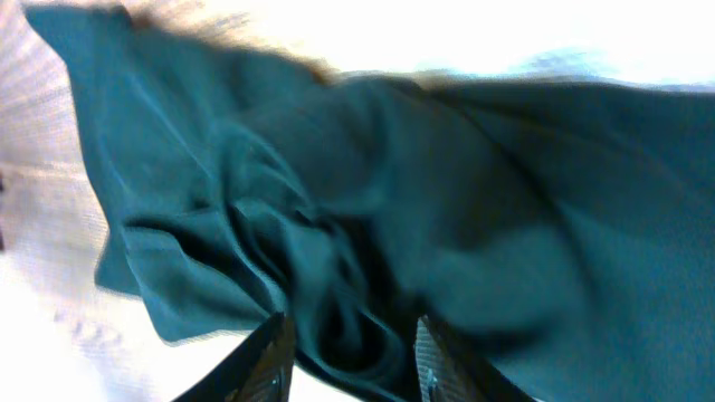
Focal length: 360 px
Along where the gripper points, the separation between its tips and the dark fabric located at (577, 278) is 0.03 m.
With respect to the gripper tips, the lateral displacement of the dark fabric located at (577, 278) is 0.08 m to the right.
